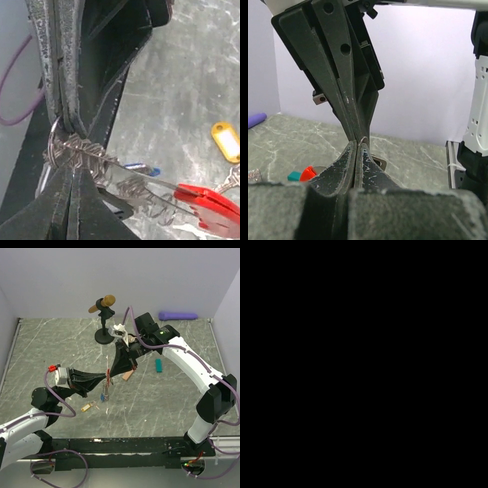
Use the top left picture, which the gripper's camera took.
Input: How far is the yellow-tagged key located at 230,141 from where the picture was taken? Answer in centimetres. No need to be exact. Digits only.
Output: 42
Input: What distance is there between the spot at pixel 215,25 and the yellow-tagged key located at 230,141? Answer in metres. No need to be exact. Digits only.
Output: 0.15
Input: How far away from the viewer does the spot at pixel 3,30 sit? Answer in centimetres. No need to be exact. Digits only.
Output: 63
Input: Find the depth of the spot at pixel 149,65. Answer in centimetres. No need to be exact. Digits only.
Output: 50
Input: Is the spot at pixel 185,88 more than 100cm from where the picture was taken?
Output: Nope.
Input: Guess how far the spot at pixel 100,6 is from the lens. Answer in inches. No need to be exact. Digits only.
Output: 7
